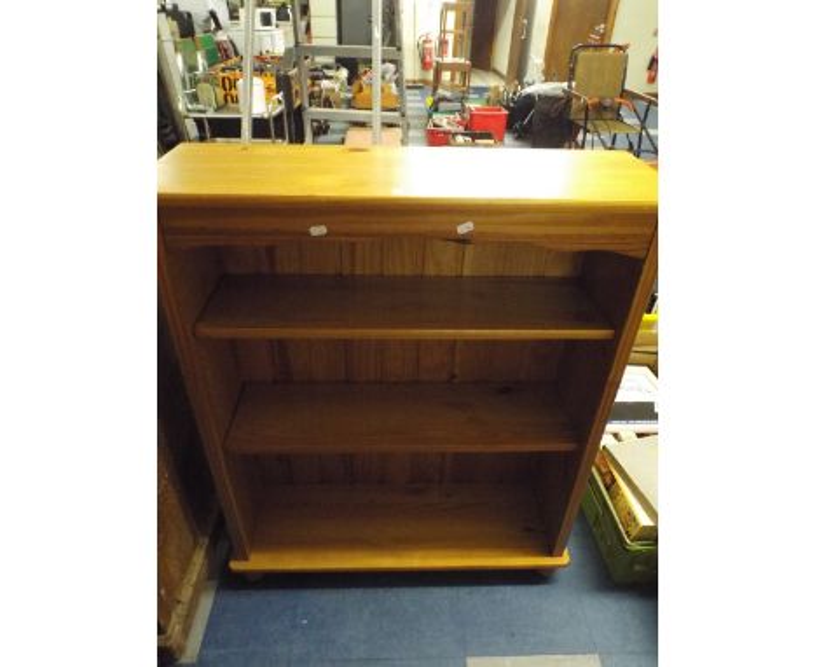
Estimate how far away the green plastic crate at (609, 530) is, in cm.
148.2
